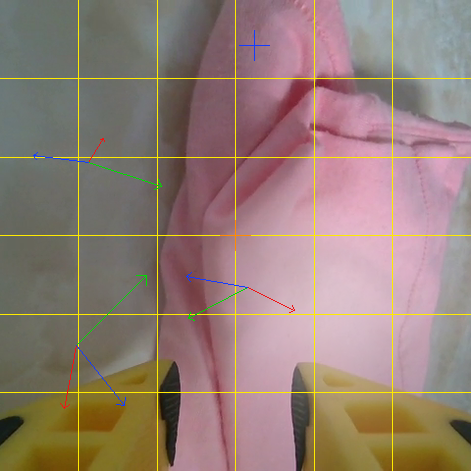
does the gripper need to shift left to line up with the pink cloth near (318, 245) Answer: no
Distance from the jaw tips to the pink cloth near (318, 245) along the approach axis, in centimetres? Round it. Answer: 3
